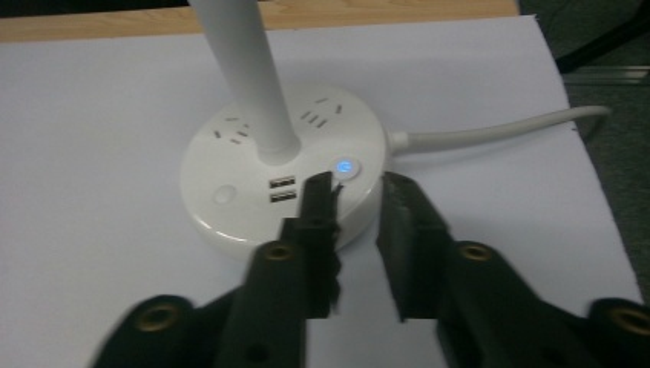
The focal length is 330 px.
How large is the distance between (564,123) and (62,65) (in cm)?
43.7

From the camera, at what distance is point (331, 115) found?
194mm

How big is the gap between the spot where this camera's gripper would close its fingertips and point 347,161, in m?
0.063

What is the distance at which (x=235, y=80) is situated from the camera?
138mm

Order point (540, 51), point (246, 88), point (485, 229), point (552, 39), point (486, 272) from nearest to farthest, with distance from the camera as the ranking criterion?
point (486, 272)
point (246, 88)
point (485, 229)
point (540, 51)
point (552, 39)

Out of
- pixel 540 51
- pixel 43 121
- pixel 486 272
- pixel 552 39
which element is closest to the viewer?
pixel 486 272

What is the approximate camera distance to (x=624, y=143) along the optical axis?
1.006 meters

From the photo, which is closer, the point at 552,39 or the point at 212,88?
the point at 212,88

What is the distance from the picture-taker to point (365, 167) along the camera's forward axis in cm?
16.9

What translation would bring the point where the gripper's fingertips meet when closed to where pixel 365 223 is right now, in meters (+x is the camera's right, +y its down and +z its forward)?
(0.012, 0.013, 0.054)

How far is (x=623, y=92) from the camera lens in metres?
1.118

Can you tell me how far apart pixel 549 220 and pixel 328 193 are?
0.457 ft

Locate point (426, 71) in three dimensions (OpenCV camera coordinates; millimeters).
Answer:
(78, -85, 252)

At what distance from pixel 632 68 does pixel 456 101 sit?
1.377 metres

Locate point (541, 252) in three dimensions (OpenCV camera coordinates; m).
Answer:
(0.107, 0.034, 0.163)

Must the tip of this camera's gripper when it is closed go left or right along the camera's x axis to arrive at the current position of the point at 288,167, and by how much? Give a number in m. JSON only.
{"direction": "left", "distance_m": 0.027}

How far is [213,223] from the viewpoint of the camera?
0.538 ft

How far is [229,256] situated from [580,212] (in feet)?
0.597

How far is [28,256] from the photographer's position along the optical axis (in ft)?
0.663

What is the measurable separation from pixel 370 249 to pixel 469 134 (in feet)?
0.289

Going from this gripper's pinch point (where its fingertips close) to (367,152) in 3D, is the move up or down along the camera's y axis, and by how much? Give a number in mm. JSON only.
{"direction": "up", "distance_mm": 23}

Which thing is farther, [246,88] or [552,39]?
[552,39]

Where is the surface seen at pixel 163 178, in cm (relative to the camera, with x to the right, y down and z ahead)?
(-10.9, -0.3, 22.4)

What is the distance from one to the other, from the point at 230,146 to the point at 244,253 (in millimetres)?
64

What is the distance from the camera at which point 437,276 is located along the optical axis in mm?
78

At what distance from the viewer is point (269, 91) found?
14.5cm

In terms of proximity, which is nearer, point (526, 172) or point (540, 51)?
point (526, 172)
